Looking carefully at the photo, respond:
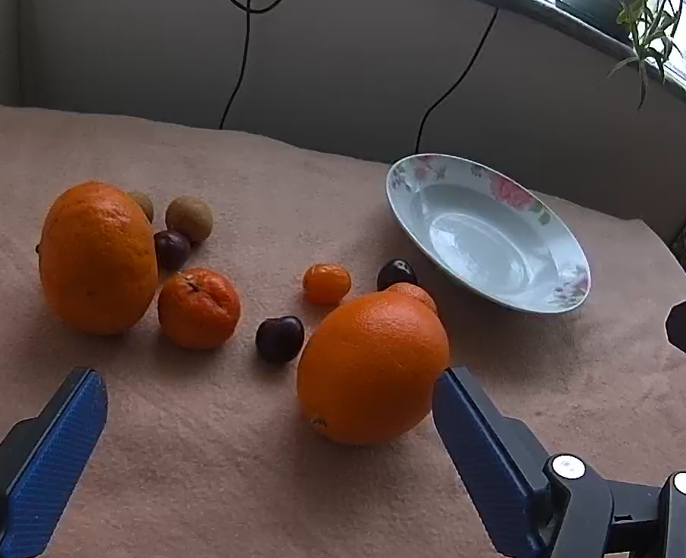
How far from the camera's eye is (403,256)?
32.6cm

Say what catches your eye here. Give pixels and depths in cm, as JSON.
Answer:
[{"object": "big orange", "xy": [98, 257], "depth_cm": 17.3}, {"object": "dark plum", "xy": [280, 338], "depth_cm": 22.6}, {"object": "tiny mandarin", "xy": [327, 283], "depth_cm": 26.2}]

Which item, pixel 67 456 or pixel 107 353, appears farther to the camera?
pixel 107 353

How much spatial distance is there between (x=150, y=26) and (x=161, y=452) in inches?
17.11

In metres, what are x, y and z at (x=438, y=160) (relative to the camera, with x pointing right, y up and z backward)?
(0.083, 0.099, -0.385)

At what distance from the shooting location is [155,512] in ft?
0.52

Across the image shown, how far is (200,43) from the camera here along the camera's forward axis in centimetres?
43.5

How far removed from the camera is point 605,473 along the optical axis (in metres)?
0.23

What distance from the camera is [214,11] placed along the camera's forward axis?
16.28 inches

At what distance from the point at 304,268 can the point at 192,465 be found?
0.14 m

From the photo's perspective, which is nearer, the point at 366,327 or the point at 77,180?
the point at 366,327

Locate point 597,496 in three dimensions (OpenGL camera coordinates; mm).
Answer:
(47, -39, -69)

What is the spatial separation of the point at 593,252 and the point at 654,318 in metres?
0.10

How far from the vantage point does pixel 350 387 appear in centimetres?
18.2

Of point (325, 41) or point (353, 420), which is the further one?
point (325, 41)

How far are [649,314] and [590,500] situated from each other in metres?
0.41

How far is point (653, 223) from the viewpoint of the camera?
77.2 cm

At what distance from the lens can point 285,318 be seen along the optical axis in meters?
0.23
